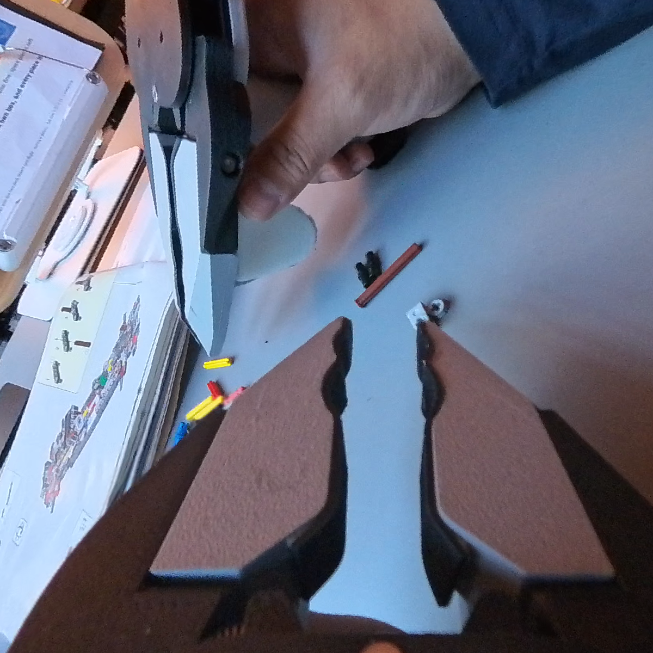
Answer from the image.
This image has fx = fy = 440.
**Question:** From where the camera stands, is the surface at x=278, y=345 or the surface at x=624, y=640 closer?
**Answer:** surface at x=624, y=640

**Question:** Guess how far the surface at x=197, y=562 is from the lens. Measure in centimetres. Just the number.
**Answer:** 6.5

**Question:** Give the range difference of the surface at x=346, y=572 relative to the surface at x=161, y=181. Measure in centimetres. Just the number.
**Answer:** -5.9

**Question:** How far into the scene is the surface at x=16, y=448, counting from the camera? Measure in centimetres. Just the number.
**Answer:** 38.9

